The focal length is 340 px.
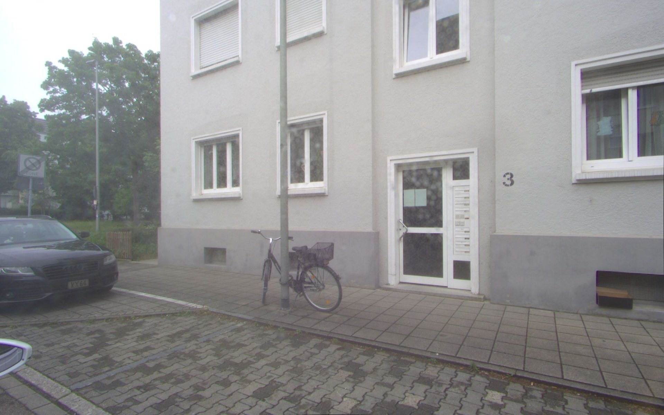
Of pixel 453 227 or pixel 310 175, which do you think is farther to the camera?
pixel 310 175

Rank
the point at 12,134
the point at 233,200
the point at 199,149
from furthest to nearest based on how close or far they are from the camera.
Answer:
the point at 12,134, the point at 199,149, the point at 233,200

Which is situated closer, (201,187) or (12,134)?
(201,187)

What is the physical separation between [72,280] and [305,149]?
487cm

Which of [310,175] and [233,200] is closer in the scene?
[310,175]

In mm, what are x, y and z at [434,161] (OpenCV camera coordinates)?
(1771, -871, 5876)

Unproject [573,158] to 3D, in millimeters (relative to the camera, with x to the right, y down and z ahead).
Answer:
(3333, -731, 4688)

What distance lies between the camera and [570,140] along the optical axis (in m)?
4.71

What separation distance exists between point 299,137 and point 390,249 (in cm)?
342

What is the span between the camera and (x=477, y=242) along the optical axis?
5.43 metres

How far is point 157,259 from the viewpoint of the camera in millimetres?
10660

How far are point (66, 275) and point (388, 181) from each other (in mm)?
5442

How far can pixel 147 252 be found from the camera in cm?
1141

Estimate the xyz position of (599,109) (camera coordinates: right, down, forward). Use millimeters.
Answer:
(3857, -1459, 4913)

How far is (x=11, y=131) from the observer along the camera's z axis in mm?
33132

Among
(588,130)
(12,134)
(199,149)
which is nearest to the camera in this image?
(588,130)

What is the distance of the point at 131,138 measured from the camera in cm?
2543

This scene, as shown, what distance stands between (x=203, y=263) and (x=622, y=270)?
324 inches

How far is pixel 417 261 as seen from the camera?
6123 mm

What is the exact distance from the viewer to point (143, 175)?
101 ft

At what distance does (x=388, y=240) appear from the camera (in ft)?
20.4

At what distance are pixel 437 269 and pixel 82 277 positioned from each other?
5884 mm

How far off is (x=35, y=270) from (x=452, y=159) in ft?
21.7
